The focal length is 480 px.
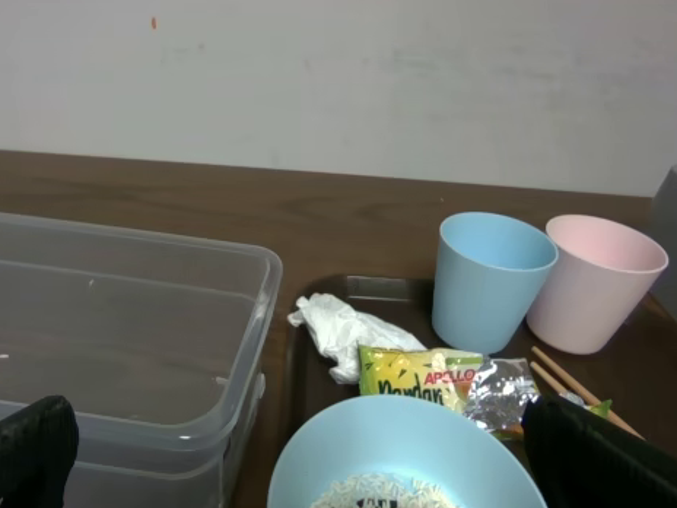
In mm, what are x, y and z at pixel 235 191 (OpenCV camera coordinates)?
(-122, -73, 552)

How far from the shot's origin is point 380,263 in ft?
1.476

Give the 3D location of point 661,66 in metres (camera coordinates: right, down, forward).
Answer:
(0.364, -0.212, 0.558)

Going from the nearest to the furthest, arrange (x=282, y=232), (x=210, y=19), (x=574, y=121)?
(x=282, y=232) → (x=210, y=19) → (x=574, y=121)

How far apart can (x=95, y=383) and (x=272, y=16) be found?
0.426 m

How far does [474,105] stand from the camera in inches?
22.76

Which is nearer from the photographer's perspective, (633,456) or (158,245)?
(633,456)

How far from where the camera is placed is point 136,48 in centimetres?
53.8

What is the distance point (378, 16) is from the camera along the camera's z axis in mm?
526

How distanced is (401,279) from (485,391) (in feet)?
0.420

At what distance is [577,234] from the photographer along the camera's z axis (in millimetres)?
368

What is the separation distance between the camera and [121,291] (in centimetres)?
29.1

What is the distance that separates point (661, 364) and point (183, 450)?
35.3cm

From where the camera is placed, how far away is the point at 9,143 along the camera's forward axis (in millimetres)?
596

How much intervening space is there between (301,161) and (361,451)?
0.435 metres

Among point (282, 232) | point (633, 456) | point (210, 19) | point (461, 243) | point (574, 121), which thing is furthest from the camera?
point (574, 121)

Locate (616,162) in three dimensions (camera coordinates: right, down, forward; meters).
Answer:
(0.347, -0.114, 0.617)

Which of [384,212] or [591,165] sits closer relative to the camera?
[384,212]

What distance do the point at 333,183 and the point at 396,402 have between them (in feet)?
1.270

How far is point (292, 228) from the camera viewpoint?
490 millimetres

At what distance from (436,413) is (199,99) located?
47.8 centimetres

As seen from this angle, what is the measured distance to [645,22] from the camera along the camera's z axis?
53.4cm

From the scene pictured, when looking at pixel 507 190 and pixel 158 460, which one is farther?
pixel 507 190
